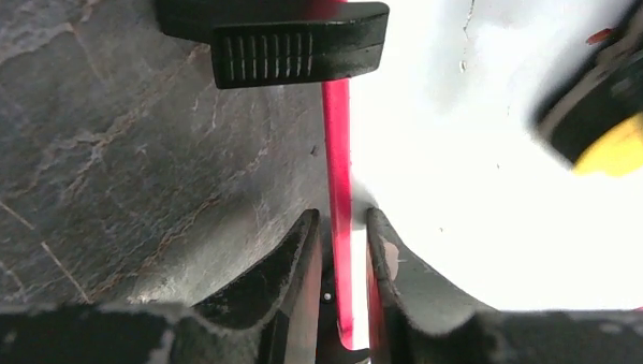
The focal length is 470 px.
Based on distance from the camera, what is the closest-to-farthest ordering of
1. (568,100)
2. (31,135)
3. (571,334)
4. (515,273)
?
(571,334)
(31,135)
(568,100)
(515,273)

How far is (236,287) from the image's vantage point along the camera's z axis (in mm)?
87

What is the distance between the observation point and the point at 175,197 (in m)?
0.108

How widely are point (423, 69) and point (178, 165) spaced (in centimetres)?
6.1

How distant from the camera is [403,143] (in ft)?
0.413

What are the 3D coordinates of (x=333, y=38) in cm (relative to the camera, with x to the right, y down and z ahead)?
(0.2, -2.5, 7.8)

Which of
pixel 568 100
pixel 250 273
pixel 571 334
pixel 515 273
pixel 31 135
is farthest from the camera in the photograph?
pixel 515 273

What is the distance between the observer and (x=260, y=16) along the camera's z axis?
0.075m

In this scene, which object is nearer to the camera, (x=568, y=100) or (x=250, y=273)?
(x=250, y=273)

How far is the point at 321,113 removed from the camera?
0.155 meters

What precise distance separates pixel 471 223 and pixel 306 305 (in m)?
0.096

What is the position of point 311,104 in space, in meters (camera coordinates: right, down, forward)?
(-0.003, -0.025, 0.147)

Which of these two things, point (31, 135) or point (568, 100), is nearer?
point (31, 135)

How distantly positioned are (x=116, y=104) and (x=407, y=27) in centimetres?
6.0

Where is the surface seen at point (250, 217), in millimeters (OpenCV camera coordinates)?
(-21, 11, 142)

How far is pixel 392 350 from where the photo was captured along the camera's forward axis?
7.1cm

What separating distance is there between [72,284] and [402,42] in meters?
0.083

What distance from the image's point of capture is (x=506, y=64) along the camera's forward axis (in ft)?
0.381

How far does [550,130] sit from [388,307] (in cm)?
8.7

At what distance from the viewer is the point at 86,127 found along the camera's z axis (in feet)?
0.264

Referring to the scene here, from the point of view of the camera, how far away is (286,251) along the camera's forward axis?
0.346 feet

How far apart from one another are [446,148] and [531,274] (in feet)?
0.374
